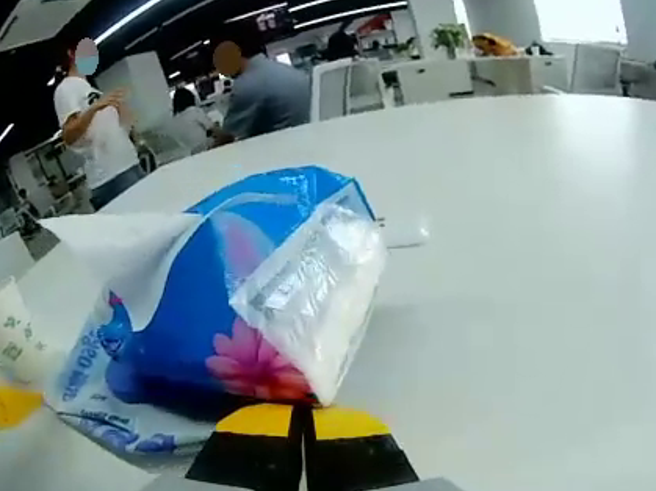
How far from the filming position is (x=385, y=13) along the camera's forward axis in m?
4.541

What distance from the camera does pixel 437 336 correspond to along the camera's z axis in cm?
16.7

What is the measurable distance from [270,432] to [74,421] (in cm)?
17.9

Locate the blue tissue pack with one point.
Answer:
(226, 304)

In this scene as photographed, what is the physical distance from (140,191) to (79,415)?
699 mm

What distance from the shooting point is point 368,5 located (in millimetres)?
4473

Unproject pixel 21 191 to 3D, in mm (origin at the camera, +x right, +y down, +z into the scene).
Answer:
(-4802, -920, 3519)

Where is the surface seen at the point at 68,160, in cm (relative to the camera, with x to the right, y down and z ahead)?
(-410.3, -142.3, 398.5)

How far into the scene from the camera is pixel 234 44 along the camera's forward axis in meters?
1.256

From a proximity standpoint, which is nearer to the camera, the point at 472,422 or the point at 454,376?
the point at 472,422

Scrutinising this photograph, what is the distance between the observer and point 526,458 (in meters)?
0.096

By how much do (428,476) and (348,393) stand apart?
0.193ft

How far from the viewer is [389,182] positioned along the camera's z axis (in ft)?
1.176

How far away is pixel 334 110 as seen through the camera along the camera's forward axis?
1334 millimetres

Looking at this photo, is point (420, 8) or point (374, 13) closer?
point (420, 8)

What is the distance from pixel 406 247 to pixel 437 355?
10.4cm

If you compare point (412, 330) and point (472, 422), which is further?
point (412, 330)

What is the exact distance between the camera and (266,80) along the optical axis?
1.231m
